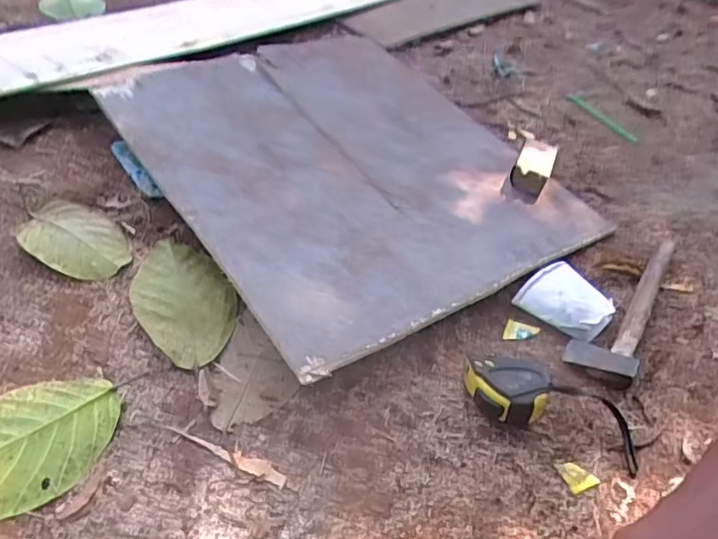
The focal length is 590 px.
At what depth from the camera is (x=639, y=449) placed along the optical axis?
57.3cm

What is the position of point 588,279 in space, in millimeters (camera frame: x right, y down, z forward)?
(288, 12, 736)

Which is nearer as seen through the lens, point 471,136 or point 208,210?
point 208,210

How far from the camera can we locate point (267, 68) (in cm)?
95.9

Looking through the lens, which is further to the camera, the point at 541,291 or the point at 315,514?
the point at 541,291

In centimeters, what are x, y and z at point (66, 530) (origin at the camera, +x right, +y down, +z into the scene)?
(-24.1, 21.5, 48.3)

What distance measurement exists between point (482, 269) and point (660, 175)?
1.436 feet

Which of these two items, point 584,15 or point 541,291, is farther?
point 584,15

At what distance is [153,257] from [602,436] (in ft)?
1.761

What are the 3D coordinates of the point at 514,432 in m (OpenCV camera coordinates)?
(0.154, 0.161, 0.579)

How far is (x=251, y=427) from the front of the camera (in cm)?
56.6

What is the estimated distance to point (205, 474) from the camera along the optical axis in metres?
0.529

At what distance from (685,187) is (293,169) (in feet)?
1.997

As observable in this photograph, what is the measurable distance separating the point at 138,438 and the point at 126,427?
0.017 m

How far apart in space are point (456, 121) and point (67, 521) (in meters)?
0.779

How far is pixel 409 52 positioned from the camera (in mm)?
1135

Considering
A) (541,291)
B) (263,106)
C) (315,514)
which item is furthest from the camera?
(263,106)

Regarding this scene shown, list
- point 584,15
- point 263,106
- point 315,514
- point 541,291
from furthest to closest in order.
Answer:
1. point 584,15
2. point 263,106
3. point 541,291
4. point 315,514

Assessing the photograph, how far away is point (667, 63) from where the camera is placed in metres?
1.232

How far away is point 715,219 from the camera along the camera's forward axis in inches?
33.46

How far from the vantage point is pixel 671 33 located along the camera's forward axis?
1340mm

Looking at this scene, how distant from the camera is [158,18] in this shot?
109.4 cm

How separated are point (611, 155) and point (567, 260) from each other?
311 mm
